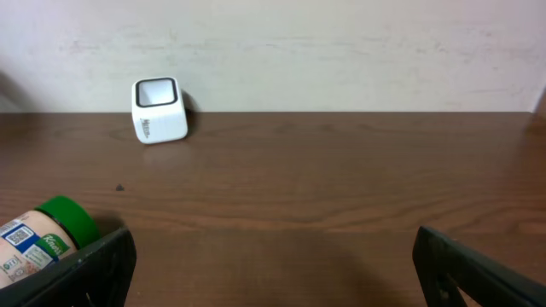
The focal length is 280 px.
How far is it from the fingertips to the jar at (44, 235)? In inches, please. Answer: about 9.5 inches
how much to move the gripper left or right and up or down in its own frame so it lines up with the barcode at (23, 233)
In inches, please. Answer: 8.1 inches left / 3.3 inches down
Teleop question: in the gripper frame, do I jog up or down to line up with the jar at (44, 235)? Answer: down
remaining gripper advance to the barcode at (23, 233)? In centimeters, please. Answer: about 10.5 centimeters
